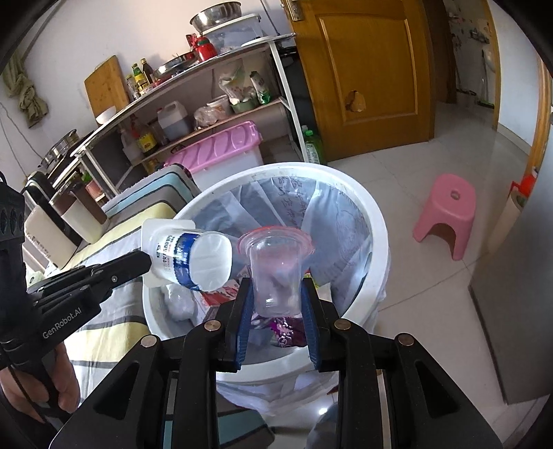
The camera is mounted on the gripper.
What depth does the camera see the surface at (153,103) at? The distance between the lens and the surface at (153,103) is 93.2 cm.
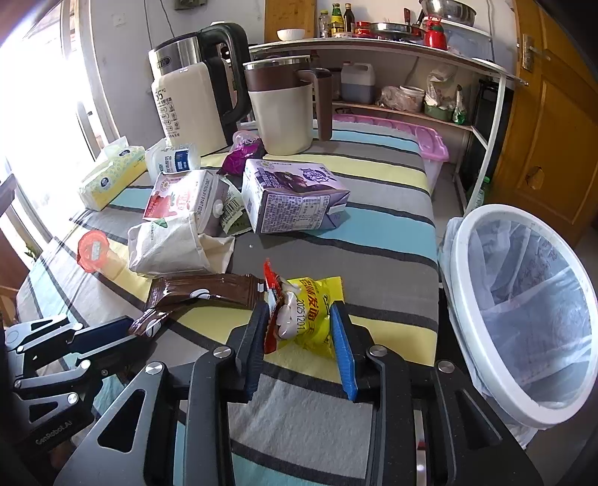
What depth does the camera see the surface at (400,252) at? The distance between the lens and the surface at (400,252) is 16.5 cm.
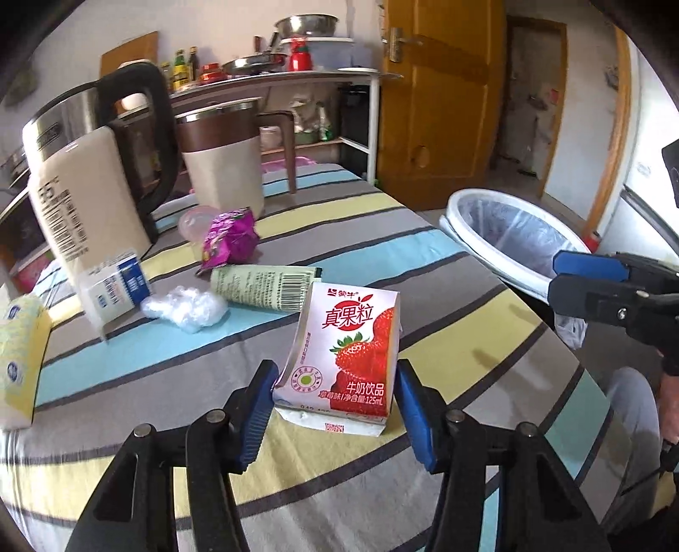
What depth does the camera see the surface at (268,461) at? The distance between the lens and the surface at (268,461) is 10.9 cm.
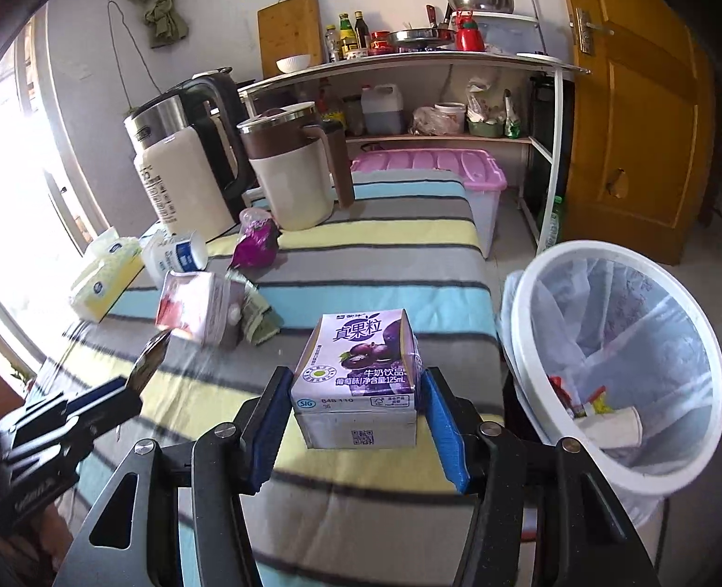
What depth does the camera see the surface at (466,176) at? The distance between the lens and the surface at (466,176) is 80.8 cm.
